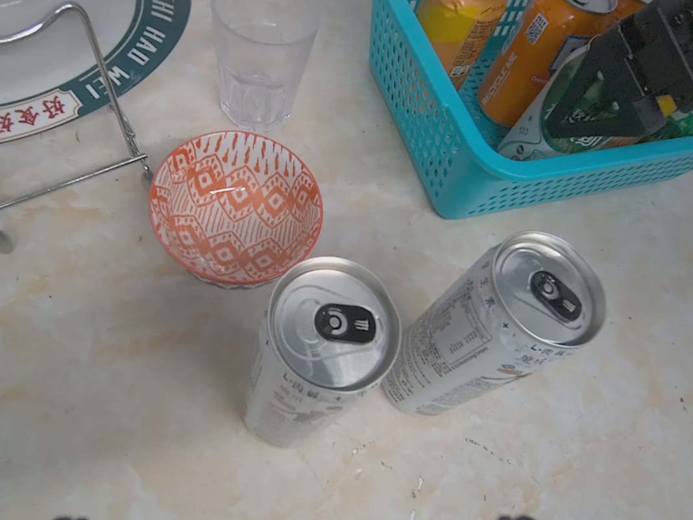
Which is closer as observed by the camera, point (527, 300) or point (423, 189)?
point (527, 300)

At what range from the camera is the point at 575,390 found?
0.360m

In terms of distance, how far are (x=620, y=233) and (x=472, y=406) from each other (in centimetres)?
23.7

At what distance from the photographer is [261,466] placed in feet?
0.868

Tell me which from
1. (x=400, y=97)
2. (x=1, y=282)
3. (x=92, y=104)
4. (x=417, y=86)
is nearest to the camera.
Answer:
(x=1, y=282)

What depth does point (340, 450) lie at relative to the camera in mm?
285

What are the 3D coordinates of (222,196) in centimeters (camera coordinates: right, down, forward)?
(-9.6, -4.5, 32.5)

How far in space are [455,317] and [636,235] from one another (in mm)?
317

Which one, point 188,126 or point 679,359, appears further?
point 679,359

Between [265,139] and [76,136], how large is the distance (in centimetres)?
16.2

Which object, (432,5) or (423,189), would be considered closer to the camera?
(432,5)

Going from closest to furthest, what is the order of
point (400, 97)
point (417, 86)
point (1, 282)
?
point (1, 282)
point (417, 86)
point (400, 97)

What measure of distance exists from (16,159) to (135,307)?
152 millimetres

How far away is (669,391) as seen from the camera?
386 mm

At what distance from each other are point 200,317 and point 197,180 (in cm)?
9.4

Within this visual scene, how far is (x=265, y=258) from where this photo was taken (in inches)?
12.44

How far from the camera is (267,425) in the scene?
23.0cm

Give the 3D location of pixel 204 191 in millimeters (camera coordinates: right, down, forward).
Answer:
(-108, -47, 317)

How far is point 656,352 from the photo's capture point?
40.0cm

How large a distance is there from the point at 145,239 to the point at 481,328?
0.778 ft

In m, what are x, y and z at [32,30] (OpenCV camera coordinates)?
(-0.164, -0.112, 0.210)

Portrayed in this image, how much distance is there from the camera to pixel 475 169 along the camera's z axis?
314mm

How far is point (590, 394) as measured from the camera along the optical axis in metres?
0.362
